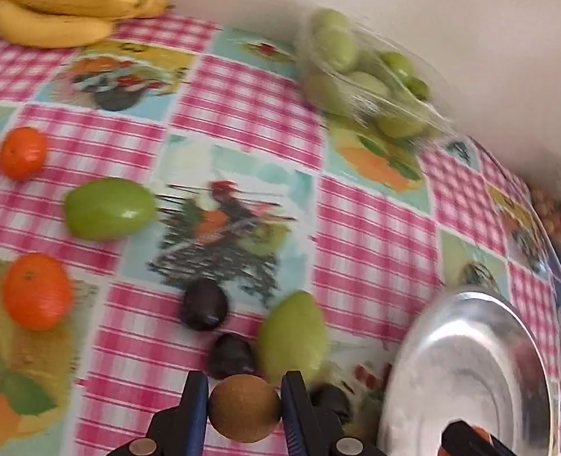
Where along the depth axis is the point at (157, 94), counting from the camera?
=> 10.4 inches
How far does the camera sit from the point at (86, 279)?
=> 7.0 inches
Can you estimate how far the point at (99, 187) is from the point at (86, 279)?
=> 2.1 inches
Any idea how far the point at (258, 108) is from the point at (157, 94)?
=> 3.4 inches
How far is it from the point at (500, 359) over to the point at (70, 310)?
=> 13.9 inches
distance from camera to the point at (70, 310)?
=> 6.5 inches
